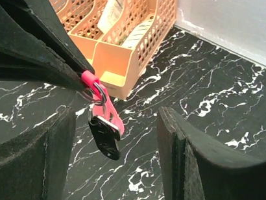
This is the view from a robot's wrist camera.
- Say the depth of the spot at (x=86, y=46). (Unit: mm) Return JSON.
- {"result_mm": 553}
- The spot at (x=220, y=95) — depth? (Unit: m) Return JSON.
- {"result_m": 0.523}
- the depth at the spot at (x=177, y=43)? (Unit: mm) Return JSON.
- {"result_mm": 640}
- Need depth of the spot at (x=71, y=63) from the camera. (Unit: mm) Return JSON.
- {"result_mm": 152}
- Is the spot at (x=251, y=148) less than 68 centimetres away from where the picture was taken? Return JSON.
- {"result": true}
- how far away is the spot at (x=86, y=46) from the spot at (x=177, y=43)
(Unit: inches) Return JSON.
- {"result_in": 9.1}
